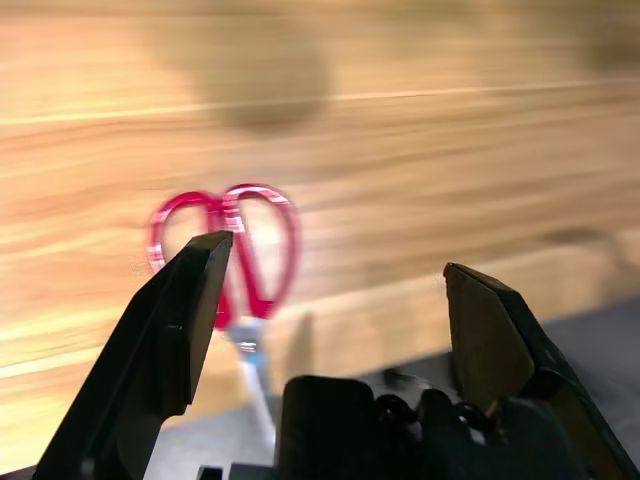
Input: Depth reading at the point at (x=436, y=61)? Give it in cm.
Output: 29.4 centimetres
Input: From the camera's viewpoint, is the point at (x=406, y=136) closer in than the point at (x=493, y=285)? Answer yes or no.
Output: no
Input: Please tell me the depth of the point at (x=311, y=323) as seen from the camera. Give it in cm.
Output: 24.1 centimetres
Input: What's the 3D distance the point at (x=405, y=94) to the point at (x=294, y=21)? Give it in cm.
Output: 9.4 centimetres
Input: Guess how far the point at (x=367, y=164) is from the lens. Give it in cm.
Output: 26.8 centimetres
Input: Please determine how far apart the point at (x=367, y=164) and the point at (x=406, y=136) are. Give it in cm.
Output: 3.7 centimetres
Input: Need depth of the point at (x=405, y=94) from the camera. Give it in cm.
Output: 28.4 centimetres
